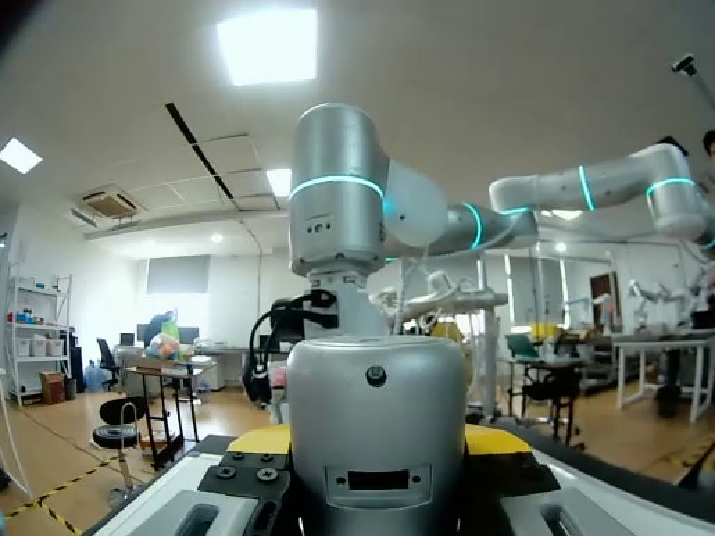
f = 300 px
**Question:** Need to know the nearer one: the spot at pixel (x=217, y=282) or the spot at (x=378, y=445). Return JSON.
**Answer:** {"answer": "spot at (x=378, y=445)"}

**Question:** Is the distance from the camera to the spot at pixel (x=210, y=193) smaller than the distance from the camera to the spot at pixel (x=621, y=289)? Return JSON.
**Answer:** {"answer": true}

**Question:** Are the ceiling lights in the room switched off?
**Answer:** No, they are on.

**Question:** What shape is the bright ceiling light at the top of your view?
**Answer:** It is roughly a four-sided, nearly square panel.

**Question:** What distance is the spot at pixel (x=274, y=265) from the camera at (meters)? Return JSON.
**Answer:** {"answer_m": 4.85}

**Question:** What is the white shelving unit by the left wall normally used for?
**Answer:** It is normally used for storing and organising items.

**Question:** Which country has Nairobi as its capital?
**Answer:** Kenya

